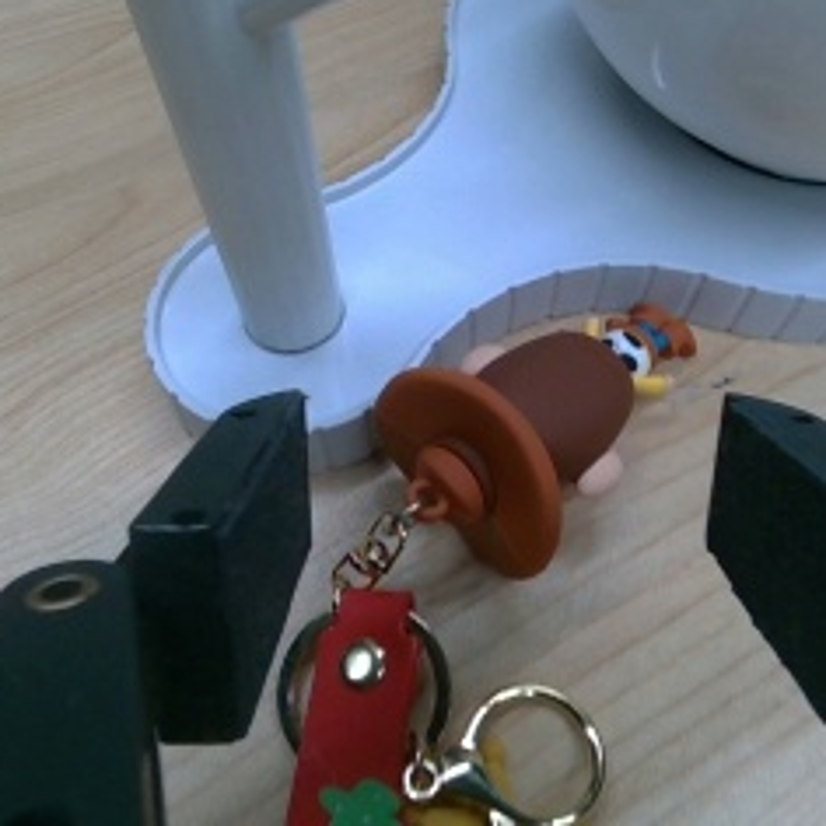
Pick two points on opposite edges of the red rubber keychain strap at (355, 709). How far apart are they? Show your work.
Real size ≈ 1.6 cm
Edge pixels: (310, 702), (406, 718)
Size in pixels = sqrt((406 - 310)^2 + (718 - 702)^2) = 97 px
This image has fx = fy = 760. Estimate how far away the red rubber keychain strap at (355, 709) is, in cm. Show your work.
Depth = focal length * real size / size in pixels = 760 * 1.6 / 97 = 12.5 cm
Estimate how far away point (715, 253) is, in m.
0.163
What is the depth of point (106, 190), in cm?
18.6
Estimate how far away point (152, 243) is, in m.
0.178
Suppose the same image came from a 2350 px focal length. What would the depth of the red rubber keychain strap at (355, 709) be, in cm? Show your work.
Depth = focal length * real size / size in pixels = 2350 * 1.6 / 97 = 38.8 cm
